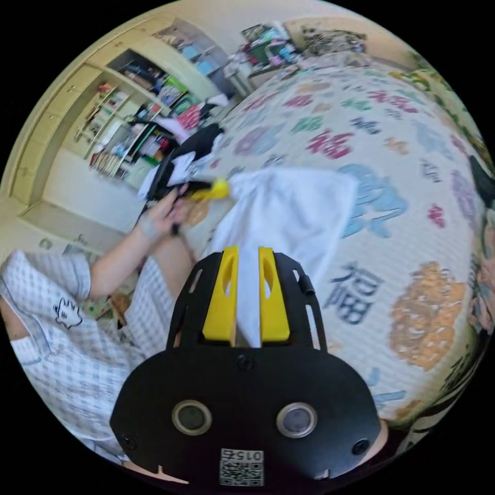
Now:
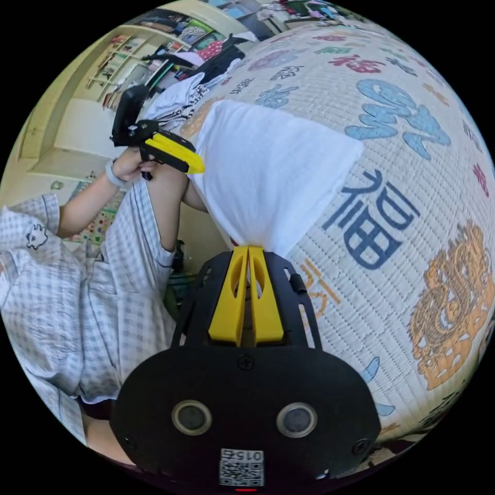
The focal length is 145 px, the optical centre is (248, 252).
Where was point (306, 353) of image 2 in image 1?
on the gripper
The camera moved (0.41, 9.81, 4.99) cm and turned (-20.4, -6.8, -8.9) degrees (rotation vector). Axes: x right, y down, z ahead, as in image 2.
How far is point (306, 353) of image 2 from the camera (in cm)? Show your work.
Match in image 1: it moves with the camera, so can't triangulate
Depth ≈ 4.6 cm
